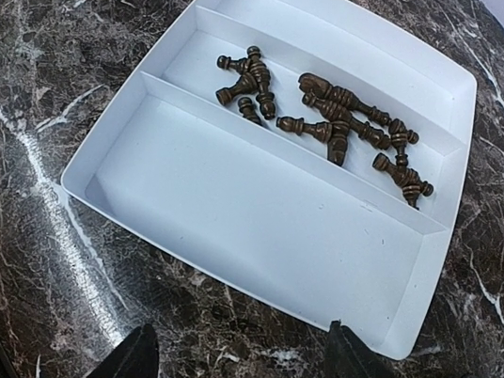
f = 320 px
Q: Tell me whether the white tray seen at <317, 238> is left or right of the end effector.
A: right
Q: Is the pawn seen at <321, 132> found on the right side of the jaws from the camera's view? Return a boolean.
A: true
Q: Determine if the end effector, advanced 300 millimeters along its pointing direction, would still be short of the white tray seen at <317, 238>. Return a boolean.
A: false
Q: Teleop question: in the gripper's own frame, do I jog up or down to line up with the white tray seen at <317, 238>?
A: down
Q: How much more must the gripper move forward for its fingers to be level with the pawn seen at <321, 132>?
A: 17.3 centimeters
